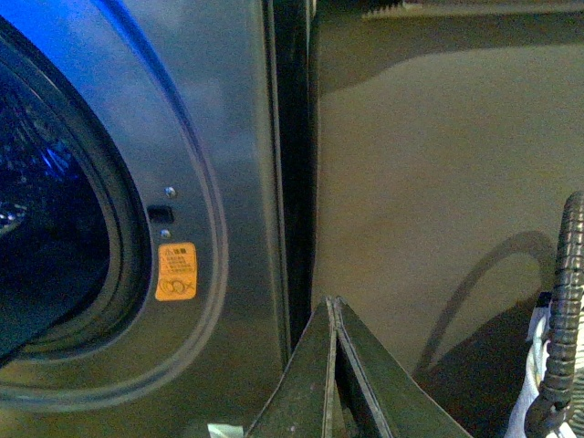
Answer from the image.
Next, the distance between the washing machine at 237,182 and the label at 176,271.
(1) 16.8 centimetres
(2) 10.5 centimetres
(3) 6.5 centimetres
(2)
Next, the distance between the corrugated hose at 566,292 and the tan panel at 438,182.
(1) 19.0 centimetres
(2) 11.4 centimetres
(2)
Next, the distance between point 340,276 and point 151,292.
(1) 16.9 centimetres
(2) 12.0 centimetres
(1)
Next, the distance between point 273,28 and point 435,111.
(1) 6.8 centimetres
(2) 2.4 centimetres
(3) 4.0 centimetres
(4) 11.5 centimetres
(4)
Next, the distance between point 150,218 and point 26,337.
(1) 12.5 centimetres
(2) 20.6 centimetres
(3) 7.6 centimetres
(2)
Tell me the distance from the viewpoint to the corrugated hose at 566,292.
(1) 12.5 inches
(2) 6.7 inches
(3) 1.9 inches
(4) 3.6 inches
(2)
